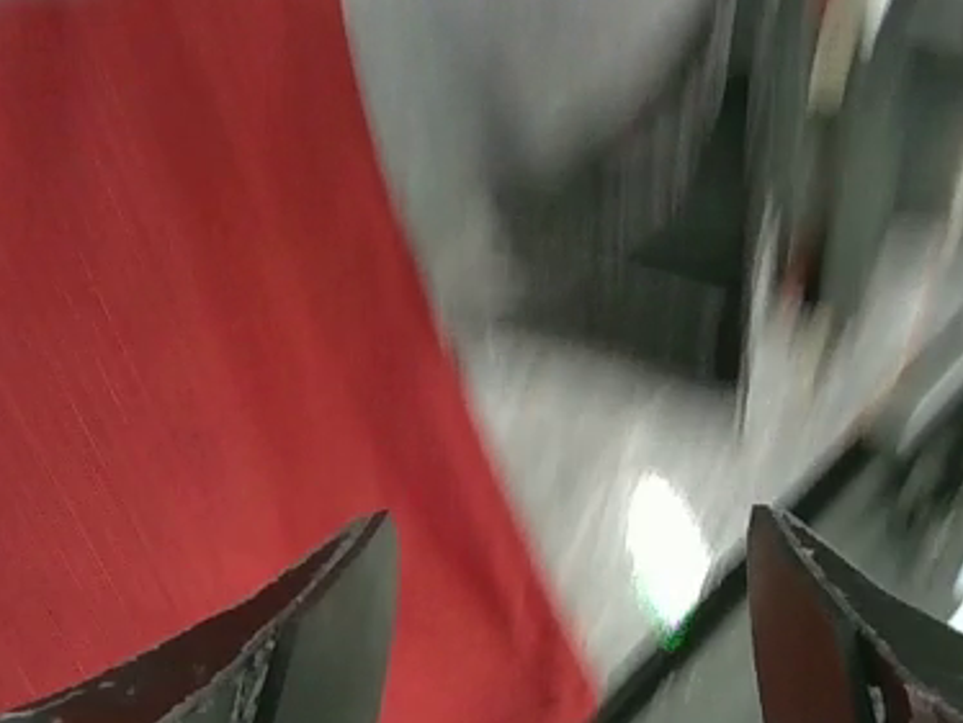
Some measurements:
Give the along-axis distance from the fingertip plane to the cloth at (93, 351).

Approx. 8 cm.

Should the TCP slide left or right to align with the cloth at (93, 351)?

Left, no doubt.

